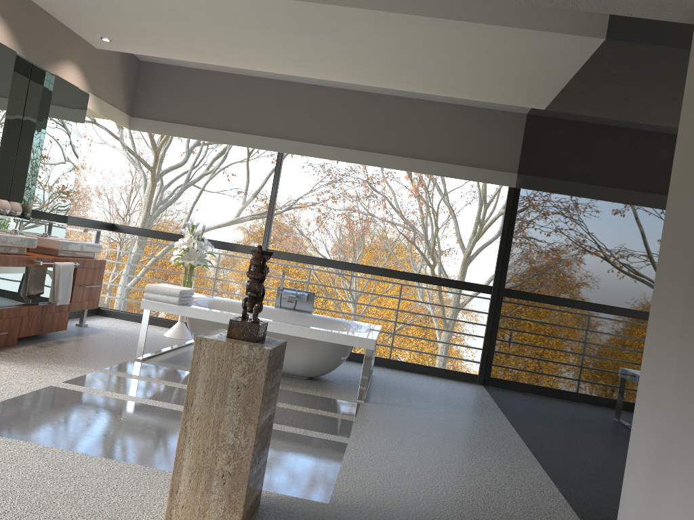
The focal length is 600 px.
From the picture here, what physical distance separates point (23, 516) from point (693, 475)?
7.51 feet

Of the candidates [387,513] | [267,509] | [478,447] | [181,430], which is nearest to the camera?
[181,430]

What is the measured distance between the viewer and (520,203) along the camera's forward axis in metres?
6.04

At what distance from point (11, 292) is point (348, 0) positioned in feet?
11.0

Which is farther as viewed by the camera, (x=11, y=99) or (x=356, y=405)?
(x=11, y=99)

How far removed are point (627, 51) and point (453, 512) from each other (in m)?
2.67

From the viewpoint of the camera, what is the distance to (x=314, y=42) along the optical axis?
485 centimetres

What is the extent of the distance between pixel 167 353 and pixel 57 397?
6.06ft

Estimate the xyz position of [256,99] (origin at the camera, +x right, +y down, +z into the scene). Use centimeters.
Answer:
(-103, -175, 684)

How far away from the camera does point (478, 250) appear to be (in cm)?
1976

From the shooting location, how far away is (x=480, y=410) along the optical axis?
5.18m

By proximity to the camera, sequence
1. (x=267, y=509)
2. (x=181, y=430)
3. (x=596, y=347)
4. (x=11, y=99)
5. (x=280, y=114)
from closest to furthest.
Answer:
(x=181, y=430)
(x=267, y=509)
(x=596, y=347)
(x=11, y=99)
(x=280, y=114)

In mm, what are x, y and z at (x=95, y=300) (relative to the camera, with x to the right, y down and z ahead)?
(-2453, 459, 5871)

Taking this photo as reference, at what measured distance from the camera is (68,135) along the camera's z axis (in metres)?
5.73

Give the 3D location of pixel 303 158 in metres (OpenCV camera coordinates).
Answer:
(-0.63, -1.40, 8.81)

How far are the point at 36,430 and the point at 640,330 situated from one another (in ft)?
9.41

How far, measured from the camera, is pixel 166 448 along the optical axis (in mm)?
2997

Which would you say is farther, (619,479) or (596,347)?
(596,347)

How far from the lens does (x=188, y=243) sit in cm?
632

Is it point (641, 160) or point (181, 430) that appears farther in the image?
point (641, 160)

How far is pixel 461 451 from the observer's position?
12.6ft

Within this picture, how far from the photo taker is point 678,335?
7.43ft

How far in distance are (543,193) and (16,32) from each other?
177 inches
